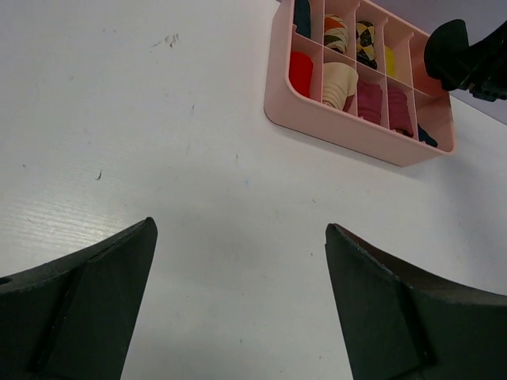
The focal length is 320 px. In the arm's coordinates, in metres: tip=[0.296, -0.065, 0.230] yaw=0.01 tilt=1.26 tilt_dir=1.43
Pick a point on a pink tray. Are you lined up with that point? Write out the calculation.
Pink tray: pixel (289, 110)
Spot straight below the gripper: (161, 272)
Error right in the picture ≈ 0.133 m
Error up in the picture ≈ 0.210 m
Picture right, in the arm's axes = (cos(yaw), sin(yaw)) = (cos(0.01), sin(0.01)) = (1.000, 0.010)
Picture up, in the arm's axes = (-sin(yaw), cos(yaw)) = (-0.010, 1.000)
Move = error right × picture right + error up × picture up = 0.133 × (1.000, 0.010) + 0.210 × (-0.010, 1.000) = (0.131, 0.211) m
Goal = tip + move = (0.296, -0.065) + (0.131, 0.211) = (0.427, 0.146) m
Length of the move = √(0.131² + 0.211²) = 0.248 m
Lined up (within 0.02 m)? 0.248 ≥ 0.02, so no
